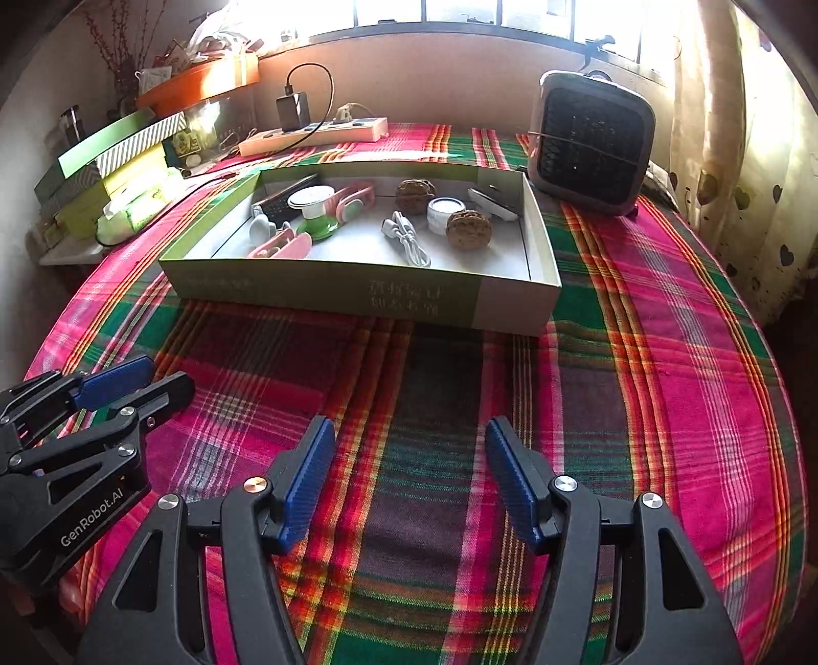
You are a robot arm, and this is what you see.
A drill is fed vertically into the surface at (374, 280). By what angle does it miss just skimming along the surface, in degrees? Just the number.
1
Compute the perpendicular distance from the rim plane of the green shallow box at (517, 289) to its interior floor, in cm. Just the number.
3.5
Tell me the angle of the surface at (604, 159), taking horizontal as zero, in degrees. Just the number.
87
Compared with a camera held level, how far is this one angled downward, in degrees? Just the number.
50
